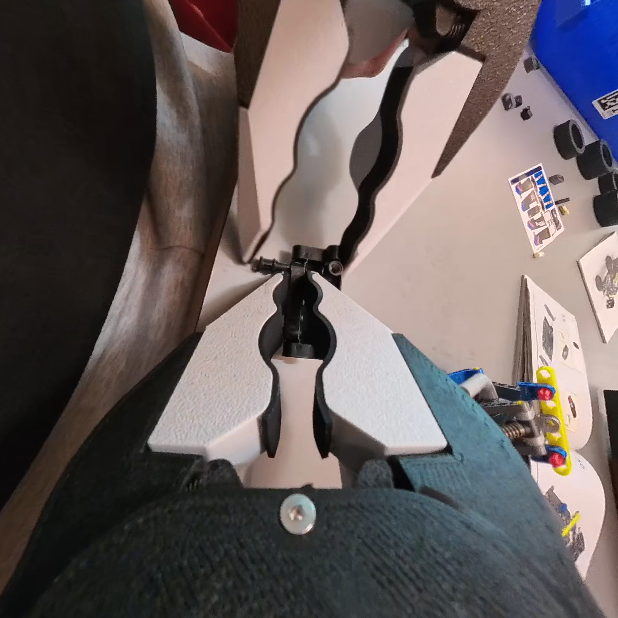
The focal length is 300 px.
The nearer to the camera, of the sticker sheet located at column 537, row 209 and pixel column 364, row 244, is pixel column 364, row 244.
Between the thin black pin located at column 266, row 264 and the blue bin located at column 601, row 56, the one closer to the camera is the thin black pin.
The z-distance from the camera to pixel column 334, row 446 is 7.5 centimeters.
